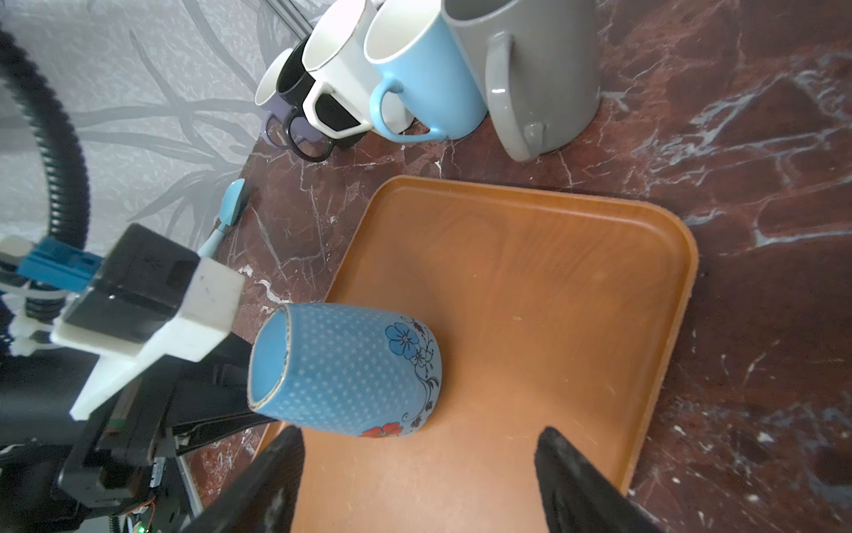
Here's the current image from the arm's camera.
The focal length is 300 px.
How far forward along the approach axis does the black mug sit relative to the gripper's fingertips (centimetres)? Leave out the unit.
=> 33.1
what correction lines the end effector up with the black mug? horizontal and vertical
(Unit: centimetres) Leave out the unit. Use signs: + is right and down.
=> (-13.4, -9.9)
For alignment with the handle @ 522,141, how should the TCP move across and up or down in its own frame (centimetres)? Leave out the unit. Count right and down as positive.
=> (+6.7, -7.0)
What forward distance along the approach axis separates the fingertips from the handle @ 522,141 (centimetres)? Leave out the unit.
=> 13.1
